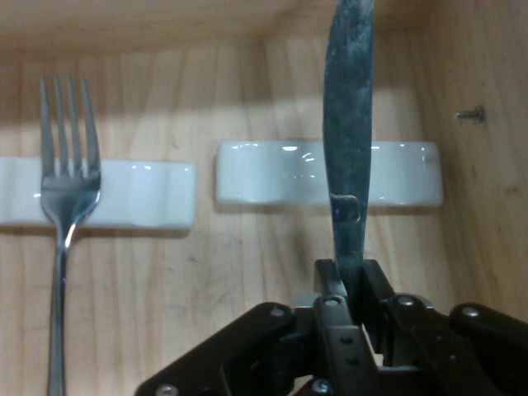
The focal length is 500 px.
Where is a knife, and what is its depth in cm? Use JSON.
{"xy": [347, 102], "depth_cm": 16.4}
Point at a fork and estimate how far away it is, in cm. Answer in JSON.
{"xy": [70, 191], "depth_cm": 24.9}
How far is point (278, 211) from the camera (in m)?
0.263
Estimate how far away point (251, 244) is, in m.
0.259
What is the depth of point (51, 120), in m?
0.265
